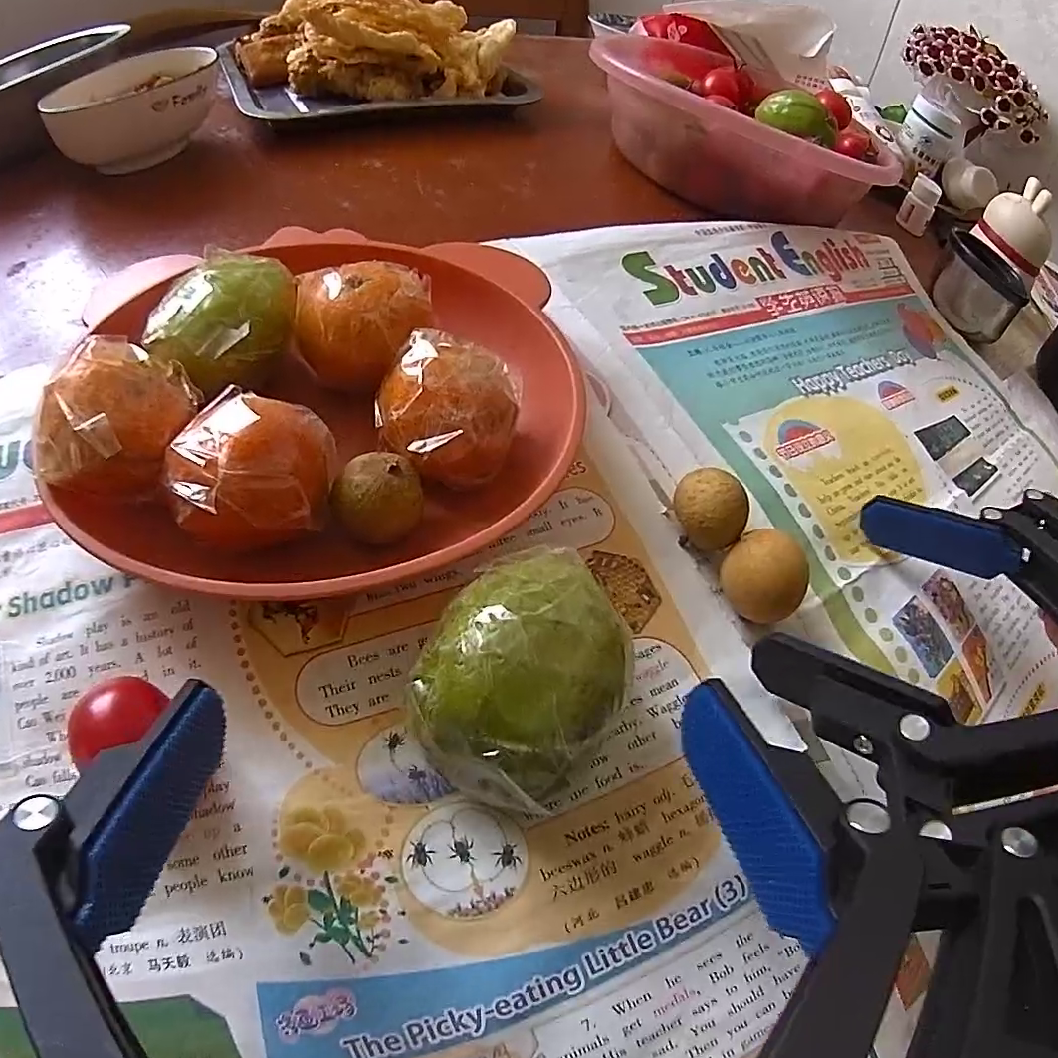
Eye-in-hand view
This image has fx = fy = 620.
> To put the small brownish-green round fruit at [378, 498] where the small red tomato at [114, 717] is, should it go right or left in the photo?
left
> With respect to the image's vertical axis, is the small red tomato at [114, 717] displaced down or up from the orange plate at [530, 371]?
down
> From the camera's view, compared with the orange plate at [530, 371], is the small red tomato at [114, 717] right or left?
left
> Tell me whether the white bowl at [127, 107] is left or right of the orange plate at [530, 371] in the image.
left
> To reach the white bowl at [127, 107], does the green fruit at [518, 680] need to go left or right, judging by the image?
left
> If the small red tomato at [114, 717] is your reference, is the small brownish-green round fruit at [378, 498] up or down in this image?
up
